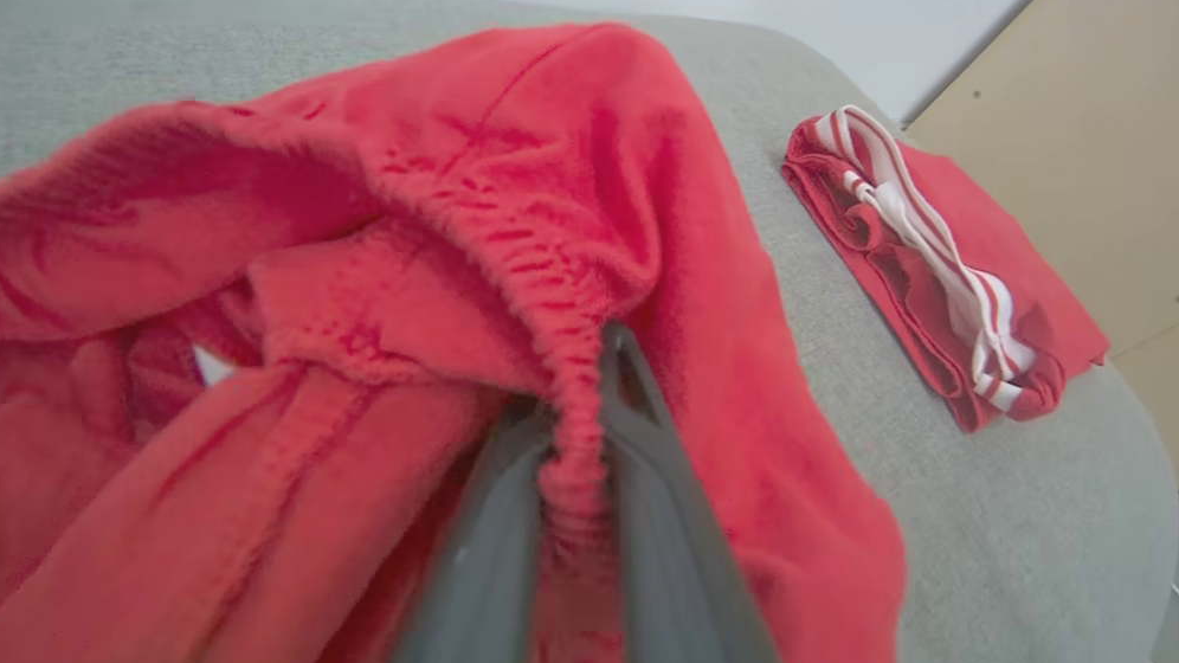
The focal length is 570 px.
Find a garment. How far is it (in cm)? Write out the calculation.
Position in the image: (992, 324)
Endpoints: (832, 114), (1053, 409)
Size in pixels = sqrt((1053 - 832)^2 + (409 - 114)^2) = 369 px
Physical size ≈ 17.4 cm
Distance = focal length * physical size / size in pixels = 570 * 17.4 / 369 = 26.9 cm
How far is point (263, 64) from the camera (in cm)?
21.7
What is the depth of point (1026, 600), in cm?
23.6
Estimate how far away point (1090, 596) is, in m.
0.26
